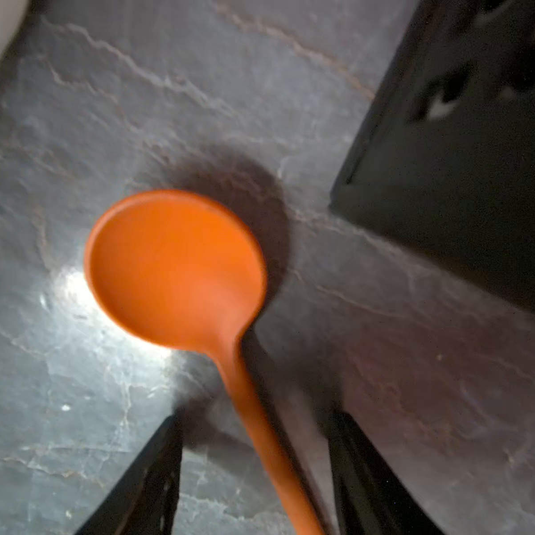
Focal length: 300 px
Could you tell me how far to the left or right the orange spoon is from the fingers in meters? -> 0.021 to the left
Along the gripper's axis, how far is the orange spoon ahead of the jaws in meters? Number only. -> 0.006
